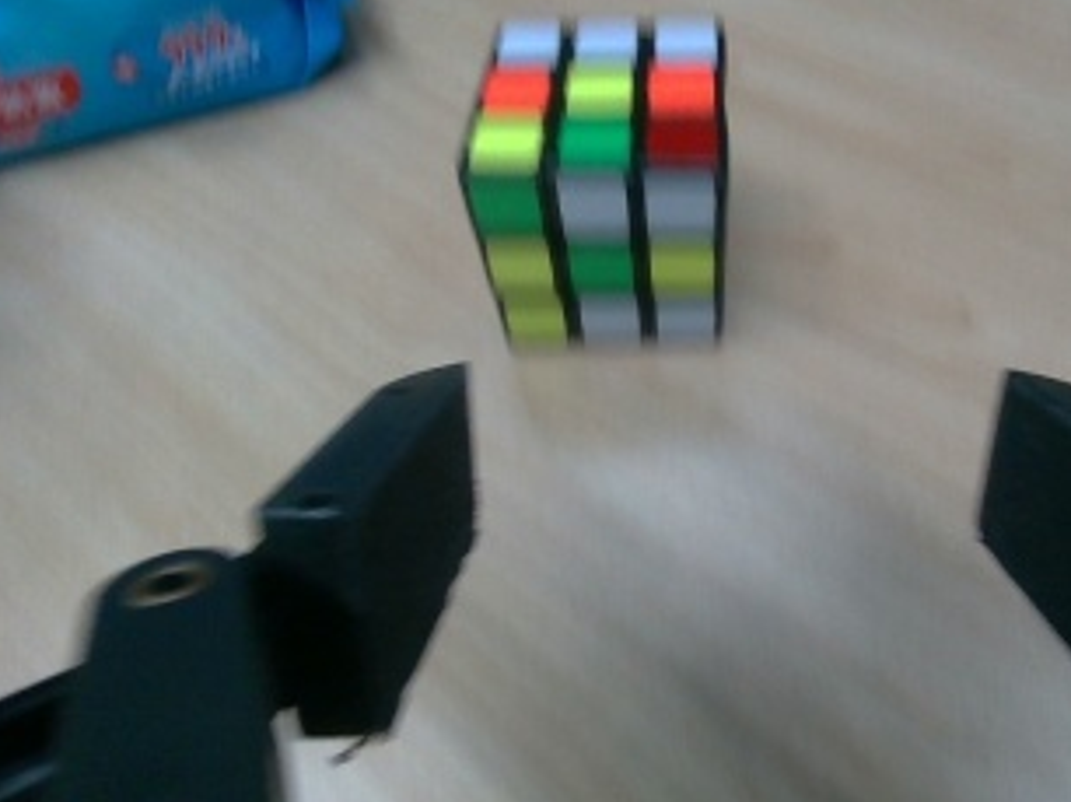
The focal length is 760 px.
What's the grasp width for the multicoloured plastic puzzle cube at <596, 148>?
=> 0.053m
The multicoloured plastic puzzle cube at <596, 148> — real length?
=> 0.077m
